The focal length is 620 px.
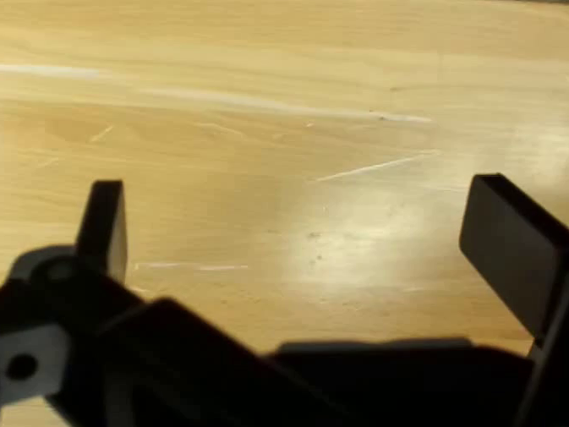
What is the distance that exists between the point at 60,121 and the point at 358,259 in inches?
9.38

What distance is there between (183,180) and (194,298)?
10.6 centimetres

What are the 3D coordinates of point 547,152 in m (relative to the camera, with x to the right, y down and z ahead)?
(0.179, -0.043, 0.452)

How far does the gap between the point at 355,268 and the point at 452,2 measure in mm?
201

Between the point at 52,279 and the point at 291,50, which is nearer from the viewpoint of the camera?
the point at 52,279

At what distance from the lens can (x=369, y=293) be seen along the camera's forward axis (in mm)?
494

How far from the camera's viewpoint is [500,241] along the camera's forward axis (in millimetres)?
152

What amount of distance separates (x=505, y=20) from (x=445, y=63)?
42mm

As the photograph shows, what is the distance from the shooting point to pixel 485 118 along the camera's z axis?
43.1 centimetres

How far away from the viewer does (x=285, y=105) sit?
40.7 cm

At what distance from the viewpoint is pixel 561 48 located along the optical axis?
41.3 centimetres

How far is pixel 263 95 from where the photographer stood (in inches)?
15.77

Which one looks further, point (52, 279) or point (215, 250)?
point (215, 250)

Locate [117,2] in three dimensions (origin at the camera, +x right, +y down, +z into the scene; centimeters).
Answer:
(-9.9, -12.5, 35.3)

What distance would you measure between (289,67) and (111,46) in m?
0.11

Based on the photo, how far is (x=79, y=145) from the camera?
0.40m

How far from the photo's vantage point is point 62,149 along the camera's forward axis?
0.40 metres

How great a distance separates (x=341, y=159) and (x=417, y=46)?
8.8 centimetres

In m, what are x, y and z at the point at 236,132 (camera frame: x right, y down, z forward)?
(-0.032, -0.054, 0.412)

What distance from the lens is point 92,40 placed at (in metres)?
0.36
